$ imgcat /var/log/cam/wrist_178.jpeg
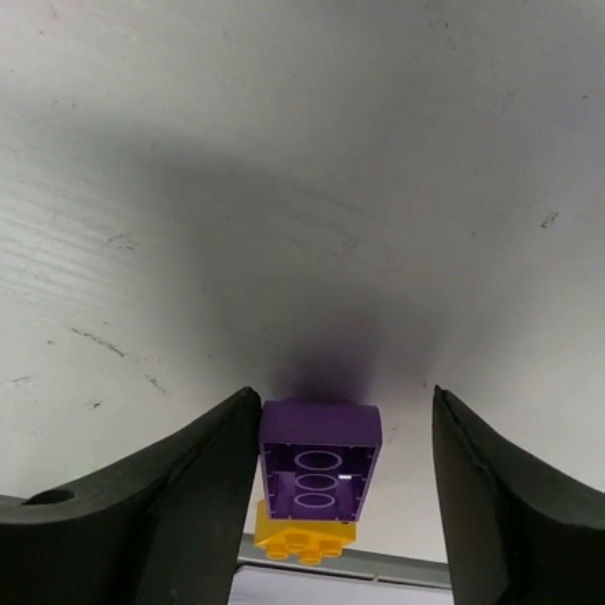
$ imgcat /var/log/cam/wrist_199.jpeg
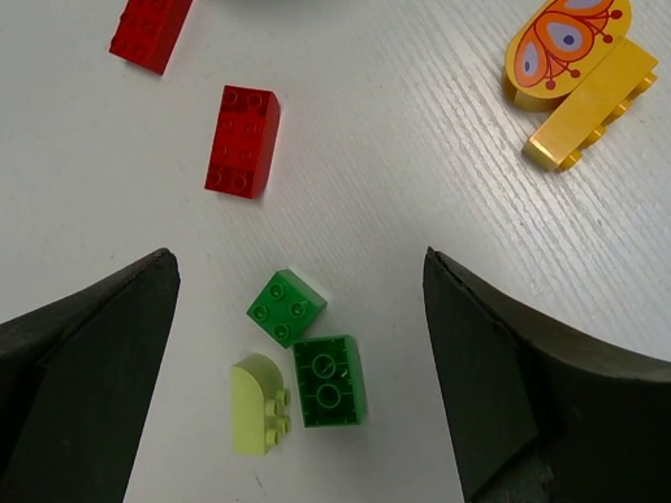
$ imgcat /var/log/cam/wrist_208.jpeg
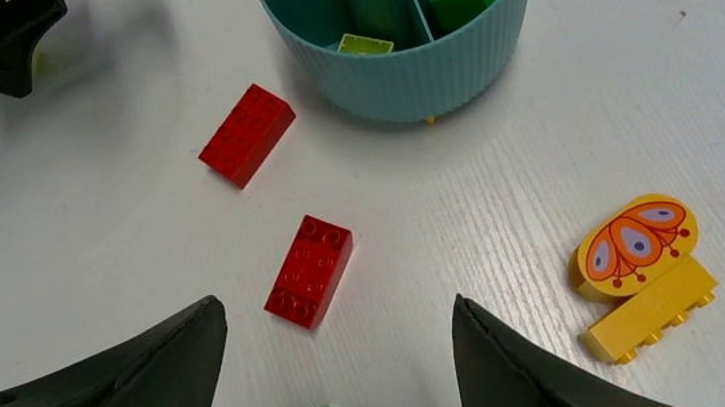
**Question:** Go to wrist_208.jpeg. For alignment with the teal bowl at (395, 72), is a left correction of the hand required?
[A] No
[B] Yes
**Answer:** [A]

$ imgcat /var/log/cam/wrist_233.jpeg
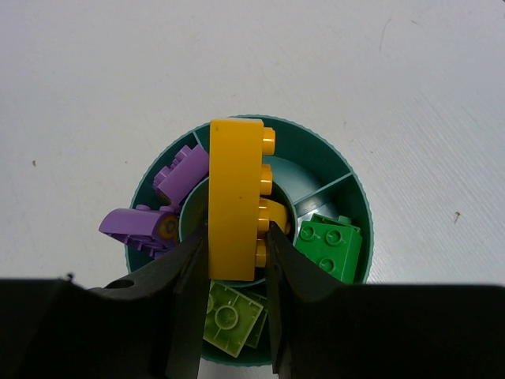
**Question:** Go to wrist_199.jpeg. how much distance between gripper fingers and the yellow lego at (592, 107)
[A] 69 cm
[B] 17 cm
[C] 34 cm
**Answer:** [B]

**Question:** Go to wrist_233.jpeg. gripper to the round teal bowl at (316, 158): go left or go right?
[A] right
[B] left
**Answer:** [A]

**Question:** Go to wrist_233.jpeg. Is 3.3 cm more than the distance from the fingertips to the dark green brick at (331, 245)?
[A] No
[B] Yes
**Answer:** [A]

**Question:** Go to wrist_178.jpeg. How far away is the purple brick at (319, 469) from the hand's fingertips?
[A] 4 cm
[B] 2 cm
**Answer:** [B]

